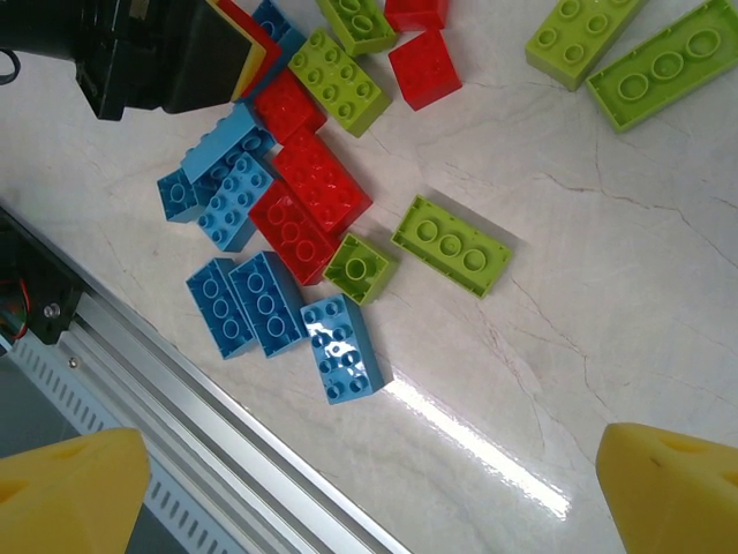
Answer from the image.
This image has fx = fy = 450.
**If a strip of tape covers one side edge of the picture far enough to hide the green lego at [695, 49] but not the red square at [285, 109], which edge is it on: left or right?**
Right.

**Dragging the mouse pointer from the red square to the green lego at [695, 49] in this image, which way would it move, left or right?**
Right.

